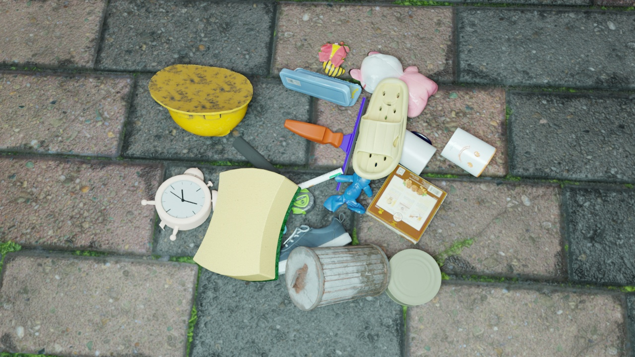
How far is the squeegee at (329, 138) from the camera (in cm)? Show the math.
Edge pixels: (284, 125), (359, 125)
Real size ≈ 19.0 cm
Size in pixels = 359 - 284 = 75 px
Focal length ≈ 460 px
Depth = focal length * real size / size in pixels = 460 * 19.0 / 75 = 116.5 cm
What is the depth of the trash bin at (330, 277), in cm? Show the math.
Edge pixels: (285, 279), (390, 275)
Real size ≈ 22.7 cm
Size in pixels = sqrt((390 - 285)^2 + (279 - 275)^2) = 105 px
Depth = focal length * real size / size in pixels = 460 * 22.7 / 105 = 99.4 cm
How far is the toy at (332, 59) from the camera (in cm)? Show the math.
Edge pixels: (334, 43), (334, 77)
Real size ≈ 9.2 cm
Size in pixels = 77 - 43 = 34 px
Depth = focal length * real size / size in pixels = 460 * 9.2 / 34 = 124.5 cm
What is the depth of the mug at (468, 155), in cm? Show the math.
Edge pixels: (449, 139), (488, 164)
Real size ≈ 11.2 cm
Size in pixels = sqrt((488 - 449)^2 + (164 - 139)^2) = 46 px
Depth = focal length * real size / size in pixels = 460 * 11.2 / 46 = 112.0 cm
